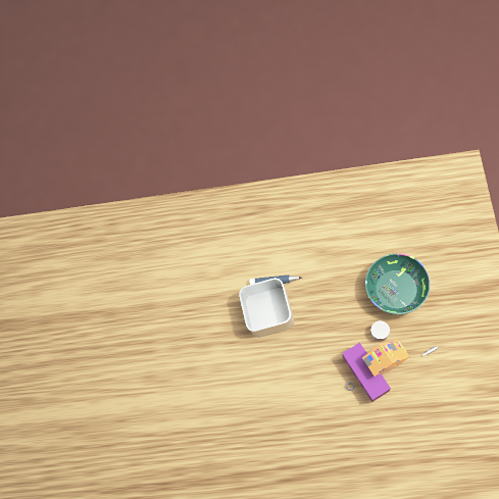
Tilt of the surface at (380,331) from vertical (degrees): 89 degrees
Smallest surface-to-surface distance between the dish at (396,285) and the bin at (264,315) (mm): 162 millimeters
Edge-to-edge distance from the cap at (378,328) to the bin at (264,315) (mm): 164 millimeters
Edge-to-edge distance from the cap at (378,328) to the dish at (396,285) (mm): 19 millimeters
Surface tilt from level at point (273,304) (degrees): 0 degrees
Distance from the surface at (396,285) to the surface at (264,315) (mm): 290 millimeters
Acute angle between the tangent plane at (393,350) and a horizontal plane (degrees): 57 degrees
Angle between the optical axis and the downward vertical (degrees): 25 degrees
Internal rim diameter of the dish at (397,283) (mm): 127 millimeters
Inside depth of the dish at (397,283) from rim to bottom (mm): 41 millimeters
